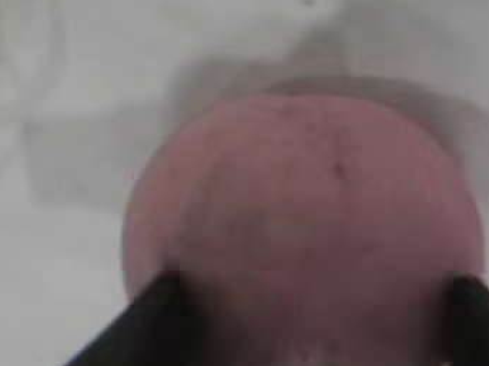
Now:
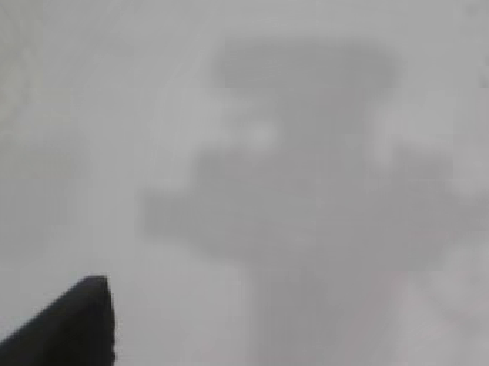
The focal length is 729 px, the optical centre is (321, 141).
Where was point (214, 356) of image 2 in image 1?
out of view
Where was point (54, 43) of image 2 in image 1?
[98, 24]
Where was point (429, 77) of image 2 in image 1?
out of view
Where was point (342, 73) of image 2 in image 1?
out of view
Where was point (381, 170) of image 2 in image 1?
out of view
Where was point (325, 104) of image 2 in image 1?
out of view
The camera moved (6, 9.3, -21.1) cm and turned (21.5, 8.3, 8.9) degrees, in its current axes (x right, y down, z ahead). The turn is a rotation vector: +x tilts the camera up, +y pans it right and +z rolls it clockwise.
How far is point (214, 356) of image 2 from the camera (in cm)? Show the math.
Match in image 1: out of view, so can't triangulate
Estimated depth ≈ 37.1 cm
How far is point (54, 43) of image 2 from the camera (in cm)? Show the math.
Match in image 1: (98, 24)
Lens distortion: small
Corrected for the turn = (98, 24) rotated by (-21.5, -8.3, -8.9) degrees = (-25, 350)
Disparity in y = 350 - 43 = 307 px
Pixels from centre = 350 - 141 = 209 px
Depth = (focal length × move down - pixels from centre × move ahead) / disparity = (729 × 9.3 - 209 × (-21.1)) / 307 = (6779.7 - (-4409.9)) / 307 = 11189.6 / 307 = 36.4 cm
